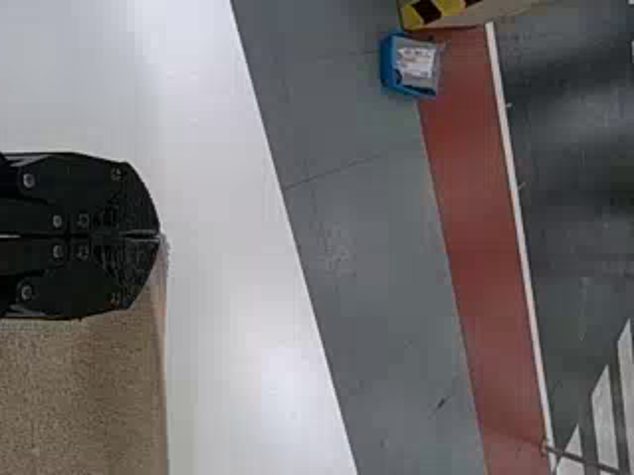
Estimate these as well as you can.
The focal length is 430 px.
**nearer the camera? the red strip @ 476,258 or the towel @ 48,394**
That would be the towel.

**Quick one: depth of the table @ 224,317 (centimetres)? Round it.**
35 cm or so.

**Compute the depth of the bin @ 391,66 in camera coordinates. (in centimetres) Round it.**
The depth is 175 cm.

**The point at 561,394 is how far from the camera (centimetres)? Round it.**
Around 325 cm.

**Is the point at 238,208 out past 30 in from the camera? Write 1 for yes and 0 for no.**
0

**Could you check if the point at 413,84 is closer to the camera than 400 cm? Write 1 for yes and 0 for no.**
1

